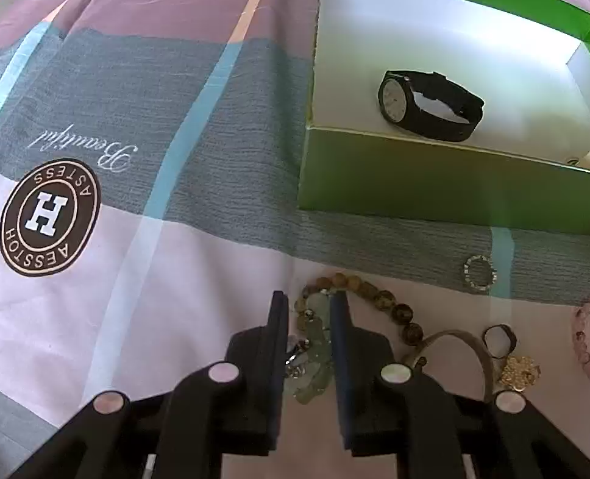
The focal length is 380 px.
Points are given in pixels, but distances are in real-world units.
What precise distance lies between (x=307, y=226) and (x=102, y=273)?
0.378 ft

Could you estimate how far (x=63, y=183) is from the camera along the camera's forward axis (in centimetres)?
20.4

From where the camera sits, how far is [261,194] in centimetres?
20.6

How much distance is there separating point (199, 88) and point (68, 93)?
0.108m

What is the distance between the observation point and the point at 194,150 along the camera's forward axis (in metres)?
0.216

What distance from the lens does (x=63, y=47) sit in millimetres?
250

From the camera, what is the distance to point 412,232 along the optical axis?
0.202 meters

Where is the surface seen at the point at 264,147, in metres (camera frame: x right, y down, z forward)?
(-0.018, -0.055, 0.218)

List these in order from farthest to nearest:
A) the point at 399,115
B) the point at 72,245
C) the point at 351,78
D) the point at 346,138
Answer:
1. the point at 351,78
2. the point at 399,115
3. the point at 72,245
4. the point at 346,138

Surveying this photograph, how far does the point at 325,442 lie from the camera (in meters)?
0.158

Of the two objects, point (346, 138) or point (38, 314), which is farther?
point (38, 314)

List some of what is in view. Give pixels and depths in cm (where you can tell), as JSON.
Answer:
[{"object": "pale green bead bracelet", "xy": [312, 350]}, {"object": "dark ring", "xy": [499, 340]}, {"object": "gold charm", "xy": [519, 371], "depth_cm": 17.1}, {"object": "brown bead bracelet", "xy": [367, 295]}, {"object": "green box", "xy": [483, 191], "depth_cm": 16.9}, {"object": "small sparkly ring", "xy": [479, 274]}]

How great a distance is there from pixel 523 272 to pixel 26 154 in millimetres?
336

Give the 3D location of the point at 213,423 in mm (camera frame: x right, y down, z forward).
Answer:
(-17, 37, 68)

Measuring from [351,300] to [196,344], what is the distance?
80 mm

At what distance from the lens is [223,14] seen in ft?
0.892

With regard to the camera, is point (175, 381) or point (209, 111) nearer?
point (175, 381)

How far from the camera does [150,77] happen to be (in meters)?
0.240
